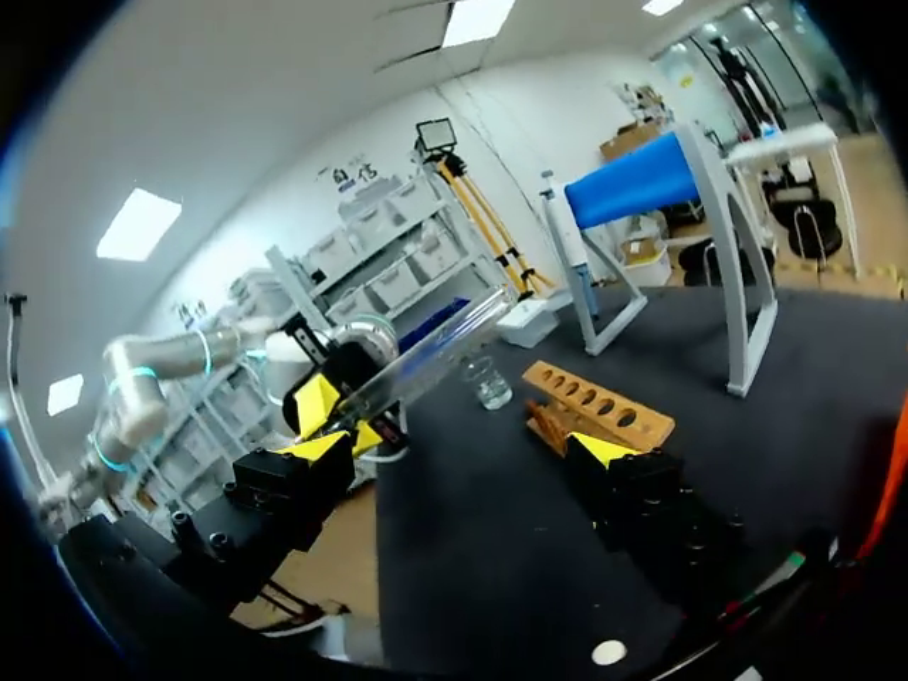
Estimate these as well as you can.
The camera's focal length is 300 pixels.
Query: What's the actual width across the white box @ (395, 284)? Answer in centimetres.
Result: 24.6 centimetres
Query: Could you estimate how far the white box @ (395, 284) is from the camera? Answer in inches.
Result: 70.8 inches
